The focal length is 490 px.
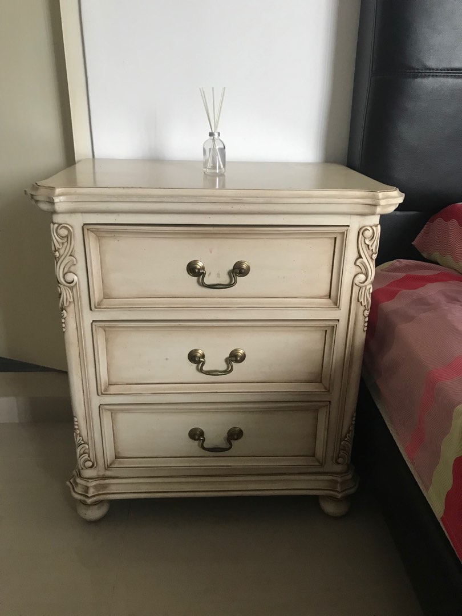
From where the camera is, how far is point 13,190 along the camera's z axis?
52.0 inches

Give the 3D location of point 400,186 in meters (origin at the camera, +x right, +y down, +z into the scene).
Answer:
(0.41, -0.29, 1.18)

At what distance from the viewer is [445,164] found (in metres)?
1.16

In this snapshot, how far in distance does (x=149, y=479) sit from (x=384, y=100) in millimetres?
997

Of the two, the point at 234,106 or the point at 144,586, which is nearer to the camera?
the point at 144,586

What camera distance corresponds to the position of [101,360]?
957 millimetres

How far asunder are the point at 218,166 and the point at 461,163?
0.59 meters

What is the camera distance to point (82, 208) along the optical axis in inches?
32.9

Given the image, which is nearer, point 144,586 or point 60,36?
point 144,586

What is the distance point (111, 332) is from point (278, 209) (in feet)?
1.28

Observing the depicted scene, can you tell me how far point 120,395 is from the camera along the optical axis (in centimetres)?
98

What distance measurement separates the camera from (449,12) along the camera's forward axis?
1055 millimetres

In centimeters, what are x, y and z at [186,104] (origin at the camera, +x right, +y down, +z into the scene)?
(-11, -50, 120)

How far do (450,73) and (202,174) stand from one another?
610 mm

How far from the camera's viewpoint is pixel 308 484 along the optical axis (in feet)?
3.54

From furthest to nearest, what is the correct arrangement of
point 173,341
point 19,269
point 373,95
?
point 19,269, point 373,95, point 173,341

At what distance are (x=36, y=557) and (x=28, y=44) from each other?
3.89ft

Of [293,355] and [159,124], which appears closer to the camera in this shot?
[293,355]

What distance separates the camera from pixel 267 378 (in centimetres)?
99

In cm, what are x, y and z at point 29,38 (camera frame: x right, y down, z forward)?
(-49, -66, 120)

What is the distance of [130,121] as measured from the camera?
1.20 m

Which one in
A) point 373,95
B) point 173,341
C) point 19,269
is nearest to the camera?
point 173,341

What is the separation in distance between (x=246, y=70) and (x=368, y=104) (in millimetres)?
303
